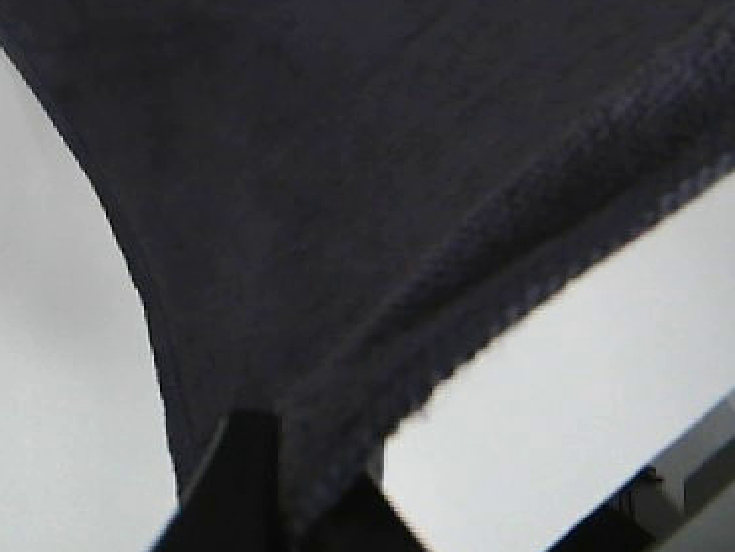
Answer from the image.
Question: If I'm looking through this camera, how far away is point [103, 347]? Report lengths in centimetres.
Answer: 35.4 cm

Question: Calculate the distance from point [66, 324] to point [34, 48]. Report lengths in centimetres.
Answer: 10.0 cm

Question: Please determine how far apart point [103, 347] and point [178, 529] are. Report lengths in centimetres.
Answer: 27.7 cm

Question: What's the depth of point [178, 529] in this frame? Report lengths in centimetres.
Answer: 8.9 cm

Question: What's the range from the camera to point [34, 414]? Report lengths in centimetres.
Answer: 35.0 cm

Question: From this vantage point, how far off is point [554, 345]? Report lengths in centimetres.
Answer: 39.6 cm

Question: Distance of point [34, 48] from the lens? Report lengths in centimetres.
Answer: 32.8 cm

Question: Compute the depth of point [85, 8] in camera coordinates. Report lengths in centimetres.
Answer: 32.6 cm

